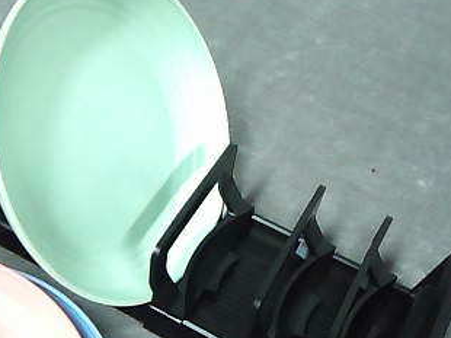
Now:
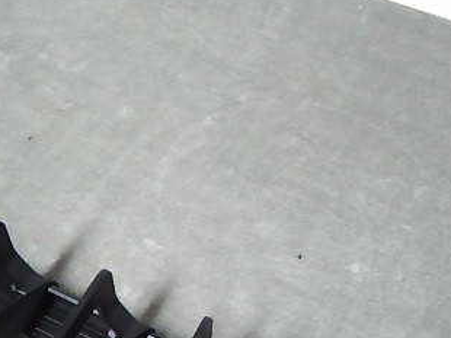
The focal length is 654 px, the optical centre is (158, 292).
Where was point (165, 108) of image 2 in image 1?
[251, 43]
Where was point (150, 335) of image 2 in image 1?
[254, 215]
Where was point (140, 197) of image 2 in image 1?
[233, 112]
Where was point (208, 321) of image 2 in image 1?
[319, 192]
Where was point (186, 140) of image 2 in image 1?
[271, 71]
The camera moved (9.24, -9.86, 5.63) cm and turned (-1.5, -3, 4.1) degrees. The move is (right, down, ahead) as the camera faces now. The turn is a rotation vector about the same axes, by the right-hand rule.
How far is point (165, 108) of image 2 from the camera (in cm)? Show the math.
Same point in image 1: (251, 43)
Lens distortion: small
Corrected for the turn = (251, 43) rotated by (1.5, 3, -4.1) degrees = (268, 14)
Disparity in x = 268 - 165 = 103 px
Pixels from centre = 268 - 158 = 110 px
Depth = (focal length × move right - pixels from centre × move ahead) / disparity = (654 × 9.24 - 110 × 5.63) / 103 = (6042.96 - 619.3) / 103 = 5423.66 / 103 = 52.7 cm
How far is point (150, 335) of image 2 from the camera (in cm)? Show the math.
Same point in image 1: (254, 215)
Lens distortion: small
Corrected for the turn = (254, 215) rotated by (1.5, 3, -4.1) degrees = (283, 189)
Disparity in y = 189 - 335 = -146 px
Pixels from centre = 189 - 292 = -103 px
Depth = (focal length × move down - pixels from centre × move ahead) / disparity = (654 × (-9.86) - (-103) × 5.63) / (-146) = (-6448.44 - (-579.89)) / (-146) = -5868.55 / (-146) = 40.2 cm
